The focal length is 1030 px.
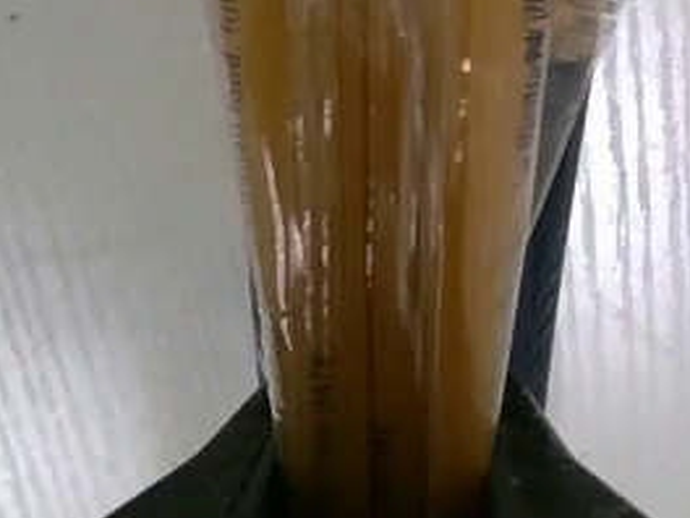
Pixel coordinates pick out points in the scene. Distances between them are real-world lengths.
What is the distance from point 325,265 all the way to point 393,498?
25 mm

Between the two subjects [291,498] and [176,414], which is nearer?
[291,498]

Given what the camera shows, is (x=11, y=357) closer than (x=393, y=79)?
No

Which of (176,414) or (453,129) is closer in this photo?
(453,129)

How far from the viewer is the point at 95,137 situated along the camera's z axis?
143mm

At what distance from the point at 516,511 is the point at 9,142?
88 millimetres

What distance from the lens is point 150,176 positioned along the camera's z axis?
0.479 feet

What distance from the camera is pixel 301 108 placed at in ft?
0.297

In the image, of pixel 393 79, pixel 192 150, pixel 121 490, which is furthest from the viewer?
pixel 121 490

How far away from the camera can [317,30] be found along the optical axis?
87mm

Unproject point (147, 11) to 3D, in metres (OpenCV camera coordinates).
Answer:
(-0.025, -0.032, 0.136)

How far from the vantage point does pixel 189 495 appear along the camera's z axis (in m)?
0.098

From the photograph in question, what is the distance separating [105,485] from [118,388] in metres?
0.019

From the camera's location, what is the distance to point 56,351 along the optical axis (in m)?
0.158

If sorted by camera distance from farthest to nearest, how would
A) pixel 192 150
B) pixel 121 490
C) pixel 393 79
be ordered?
pixel 121 490 → pixel 192 150 → pixel 393 79

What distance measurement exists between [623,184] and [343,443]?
7.1 cm

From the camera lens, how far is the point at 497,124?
0.091m

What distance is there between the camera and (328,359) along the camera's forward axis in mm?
98

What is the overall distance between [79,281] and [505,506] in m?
0.082

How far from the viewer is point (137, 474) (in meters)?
0.169

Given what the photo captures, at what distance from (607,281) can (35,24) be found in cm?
9.0

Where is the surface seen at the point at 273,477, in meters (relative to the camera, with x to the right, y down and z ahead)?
(-0.007, 0.022, 0.104)

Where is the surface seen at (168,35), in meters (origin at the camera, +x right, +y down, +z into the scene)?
(-0.023, -0.029, 0.137)
